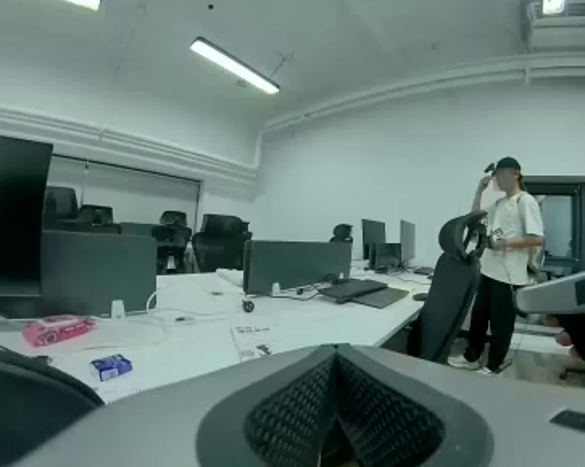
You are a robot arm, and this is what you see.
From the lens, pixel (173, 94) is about three hundred four centimetres away.
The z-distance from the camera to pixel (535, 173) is one hundred sixty-eight centimetres.
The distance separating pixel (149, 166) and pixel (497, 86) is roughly four hundred sixty-six centimetres.
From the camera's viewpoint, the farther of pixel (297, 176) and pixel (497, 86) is pixel (297, 176).
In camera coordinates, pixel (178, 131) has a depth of three hundred eighteen centimetres.
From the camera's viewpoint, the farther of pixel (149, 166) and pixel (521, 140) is pixel (149, 166).
